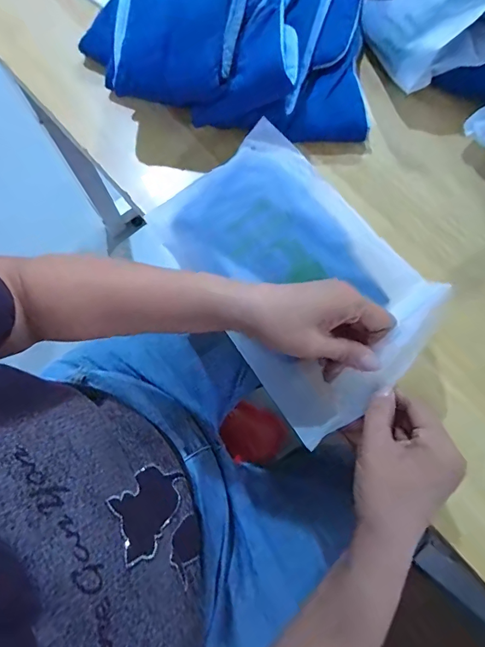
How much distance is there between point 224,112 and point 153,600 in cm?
41.6

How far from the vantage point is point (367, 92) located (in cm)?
43.3

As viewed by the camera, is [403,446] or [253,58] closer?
[403,446]

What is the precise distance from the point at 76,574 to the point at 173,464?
158mm

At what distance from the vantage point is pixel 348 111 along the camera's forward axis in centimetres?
42.8

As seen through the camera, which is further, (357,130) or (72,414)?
(357,130)

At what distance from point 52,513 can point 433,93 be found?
53.2 centimetres

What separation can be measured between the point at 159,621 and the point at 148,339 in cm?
30.0

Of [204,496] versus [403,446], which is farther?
[204,496]

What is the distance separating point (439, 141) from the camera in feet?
1.441

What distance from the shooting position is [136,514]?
0.271m

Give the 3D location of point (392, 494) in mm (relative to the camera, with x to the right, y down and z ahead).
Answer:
(98, 111, 270)

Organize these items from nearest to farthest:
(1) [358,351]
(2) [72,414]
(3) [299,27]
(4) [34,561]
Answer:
(4) [34,561] < (2) [72,414] < (1) [358,351] < (3) [299,27]

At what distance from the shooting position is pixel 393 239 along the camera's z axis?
1.346 ft

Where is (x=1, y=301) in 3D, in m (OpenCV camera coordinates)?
(-0.177, -0.017, 0.293)

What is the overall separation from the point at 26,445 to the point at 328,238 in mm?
280

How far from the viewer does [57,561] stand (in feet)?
0.677

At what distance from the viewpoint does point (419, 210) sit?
0.421 metres

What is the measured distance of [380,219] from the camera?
16.39 inches

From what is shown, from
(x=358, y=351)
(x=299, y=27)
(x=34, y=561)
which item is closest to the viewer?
(x=34, y=561)

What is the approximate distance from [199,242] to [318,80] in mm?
227

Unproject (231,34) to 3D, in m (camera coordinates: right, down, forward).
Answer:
(-0.011, -0.296, 0.395)

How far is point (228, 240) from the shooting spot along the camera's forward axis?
1.213 feet
